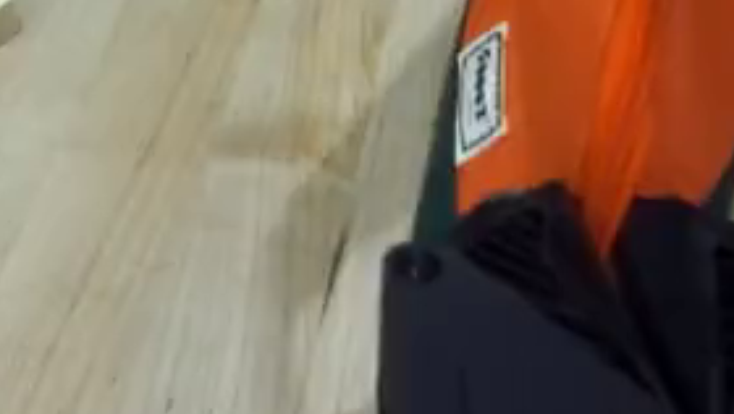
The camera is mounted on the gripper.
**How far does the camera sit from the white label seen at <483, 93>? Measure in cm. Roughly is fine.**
23 cm

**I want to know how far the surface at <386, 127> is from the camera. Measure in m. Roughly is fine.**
0.30 m

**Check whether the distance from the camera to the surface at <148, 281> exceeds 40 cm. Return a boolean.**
false

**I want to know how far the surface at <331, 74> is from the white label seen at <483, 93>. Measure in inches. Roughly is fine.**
4 in

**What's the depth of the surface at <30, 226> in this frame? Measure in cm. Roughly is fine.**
28 cm

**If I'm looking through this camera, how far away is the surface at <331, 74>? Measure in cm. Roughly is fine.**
31 cm

